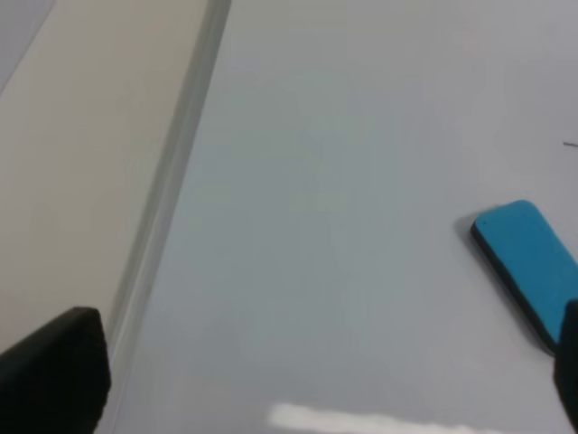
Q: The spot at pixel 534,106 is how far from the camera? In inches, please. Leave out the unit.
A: 17.7
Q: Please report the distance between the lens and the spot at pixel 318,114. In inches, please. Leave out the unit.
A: 17.4
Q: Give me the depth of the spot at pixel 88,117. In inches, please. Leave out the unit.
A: 17.3
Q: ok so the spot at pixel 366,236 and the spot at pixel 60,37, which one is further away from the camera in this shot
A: spot at pixel 60,37
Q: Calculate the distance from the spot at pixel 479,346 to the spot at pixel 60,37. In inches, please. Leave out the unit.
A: 17.1
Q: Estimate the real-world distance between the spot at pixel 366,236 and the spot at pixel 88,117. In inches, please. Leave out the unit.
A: 9.5
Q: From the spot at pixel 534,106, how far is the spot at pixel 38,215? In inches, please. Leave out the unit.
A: 15.3
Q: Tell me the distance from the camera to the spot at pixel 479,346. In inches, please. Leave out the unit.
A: 13.1
